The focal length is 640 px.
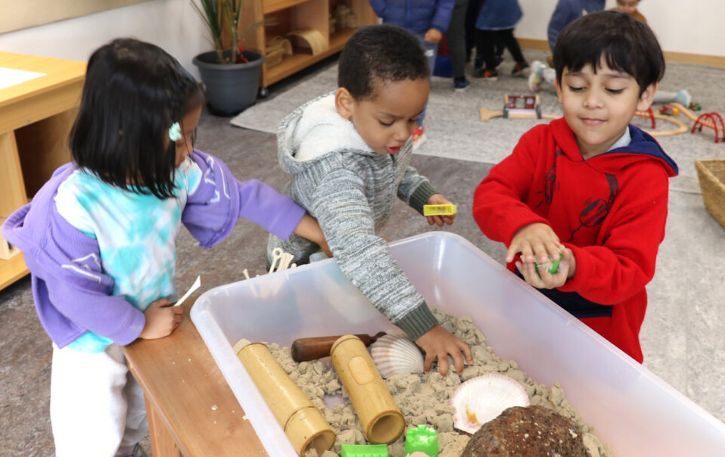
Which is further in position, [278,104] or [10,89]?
[278,104]

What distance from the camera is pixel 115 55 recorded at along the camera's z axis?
73cm

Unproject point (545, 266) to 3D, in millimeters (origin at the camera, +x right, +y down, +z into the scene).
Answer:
(223, 47, 784)

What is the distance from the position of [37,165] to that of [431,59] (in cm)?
174

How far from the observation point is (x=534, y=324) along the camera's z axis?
90 centimetres

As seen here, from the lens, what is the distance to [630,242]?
2.74 feet

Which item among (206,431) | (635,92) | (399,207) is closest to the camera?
(206,431)

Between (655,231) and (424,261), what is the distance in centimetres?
35

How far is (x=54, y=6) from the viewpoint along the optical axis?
243cm

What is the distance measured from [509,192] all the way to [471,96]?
2736mm

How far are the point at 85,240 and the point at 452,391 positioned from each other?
51 cm

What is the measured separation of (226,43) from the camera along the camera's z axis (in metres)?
3.36

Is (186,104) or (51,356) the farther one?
(51,356)

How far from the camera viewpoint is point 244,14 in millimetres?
3281

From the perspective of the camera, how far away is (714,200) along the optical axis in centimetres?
227

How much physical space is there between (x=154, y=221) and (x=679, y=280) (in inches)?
65.1

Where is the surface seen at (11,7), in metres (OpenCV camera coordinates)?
(-1.22, -0.77, 2.23)

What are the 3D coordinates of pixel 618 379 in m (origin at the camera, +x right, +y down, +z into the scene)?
(0.31, 0.18, 0.78)

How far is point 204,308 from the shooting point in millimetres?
829

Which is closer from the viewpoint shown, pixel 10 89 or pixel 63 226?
pixel 63 226

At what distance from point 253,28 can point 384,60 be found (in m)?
2.34

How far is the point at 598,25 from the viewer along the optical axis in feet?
2.77

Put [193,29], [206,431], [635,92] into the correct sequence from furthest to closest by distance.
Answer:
[193,29] > [635,92] > [206,431]
